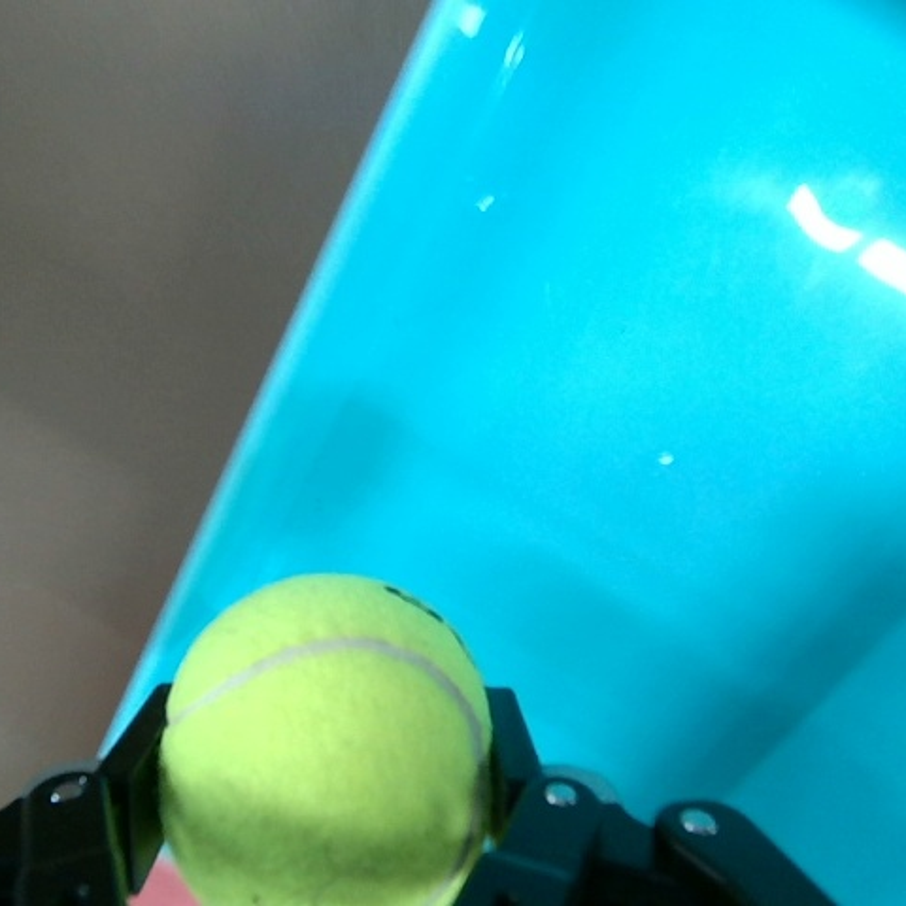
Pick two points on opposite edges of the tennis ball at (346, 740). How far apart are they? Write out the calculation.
True size ~ 5.8 cm
Edge pixels: (163, 740), (489, 740)
Size in the image = 489 - 163 = 326 px
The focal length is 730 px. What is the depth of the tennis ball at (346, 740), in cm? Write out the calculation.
Distance from the camera = focal length * true size / size in the image = 730 * 5.8 / 326 = 13.0 cm
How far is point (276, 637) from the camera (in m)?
0.13
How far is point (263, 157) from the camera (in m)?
0.25
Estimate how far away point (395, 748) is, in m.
0.12
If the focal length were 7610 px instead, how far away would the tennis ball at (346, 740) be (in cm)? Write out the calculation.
Distance from the camera = focal length * true size / size in the image = 7610 * 5.8 / 326 = 135.4 cm
